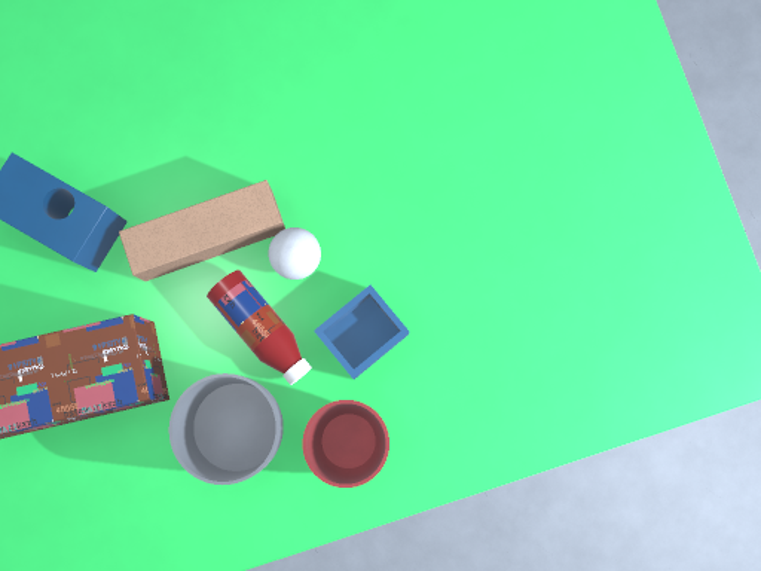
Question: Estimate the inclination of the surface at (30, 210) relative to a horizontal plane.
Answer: 0 degrees

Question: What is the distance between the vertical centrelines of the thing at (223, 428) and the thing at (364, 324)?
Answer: 173mm

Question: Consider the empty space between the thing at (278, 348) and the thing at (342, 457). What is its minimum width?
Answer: 44mm

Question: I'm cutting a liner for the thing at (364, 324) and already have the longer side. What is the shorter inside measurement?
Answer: 53mm

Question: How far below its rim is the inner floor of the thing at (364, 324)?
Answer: 29mm

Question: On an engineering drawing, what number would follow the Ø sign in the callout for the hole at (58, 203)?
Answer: 34mm

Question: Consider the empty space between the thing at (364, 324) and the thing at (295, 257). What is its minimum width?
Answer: 52mm

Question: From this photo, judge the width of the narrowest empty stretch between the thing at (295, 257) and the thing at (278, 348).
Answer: 29mm

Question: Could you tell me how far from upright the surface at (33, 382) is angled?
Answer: 90 degrees

